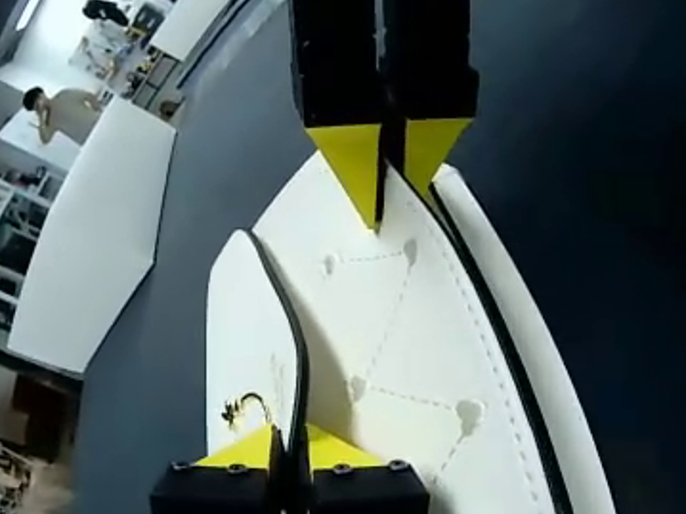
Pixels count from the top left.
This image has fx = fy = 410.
<question>distance camera the white quilted bag seen at <442, 385></question>
<answer>I'd estimate 10.3cm.</answer>
<question>Order the surface at <211, 111> and the surface at <83, 52> by distance to the camera: which is closest?</question>
<answer>The surface at <211, 111> is in front.</answer>
<question>camera to the surface at <86, 29> distance pls</question>
<answer>Approximately 399.6cm.</answer>
<question>please estimate depth for the surface at <92, 31></question>
<answer>About 404.9cm.</answer>
